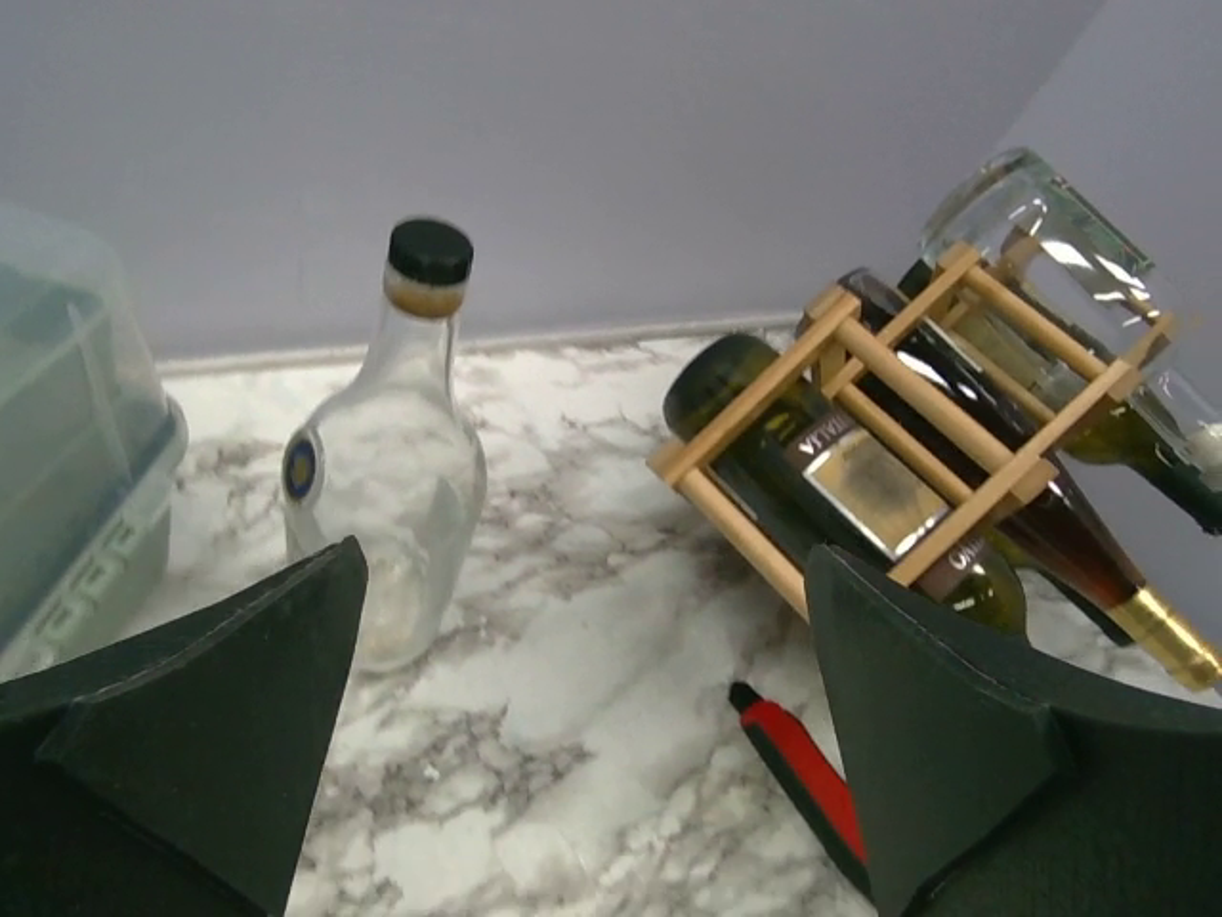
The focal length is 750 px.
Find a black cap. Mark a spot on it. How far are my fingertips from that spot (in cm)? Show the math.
Where the fingertips would meet: pixel (583, 562), depth ≈ 14.9 cm
Black cap: pixel (430, 253), depth ≈ 25.1 cm
Ahead = object depth - fingertip depth = 25.1 - 14.9 = 10.2 cm
Right of the fingertips ≈ -5.6 cm
Down from the fingertips ≈ -9.1 cm
Distance = sqrt(ahead^2 + right^2 + down^2) = sqrt(10.2^2 + (-5.6)^2 + (-9.1)^2) = 14.8 cm
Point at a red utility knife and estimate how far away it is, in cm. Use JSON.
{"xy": [808, 778], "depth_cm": 43.8}
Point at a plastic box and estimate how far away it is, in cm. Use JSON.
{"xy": [90, 428], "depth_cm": 28.5}
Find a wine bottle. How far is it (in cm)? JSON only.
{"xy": [808, 472], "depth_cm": 36.9}
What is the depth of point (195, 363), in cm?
51.1
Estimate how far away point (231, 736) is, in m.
0.10
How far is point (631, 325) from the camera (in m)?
0.70
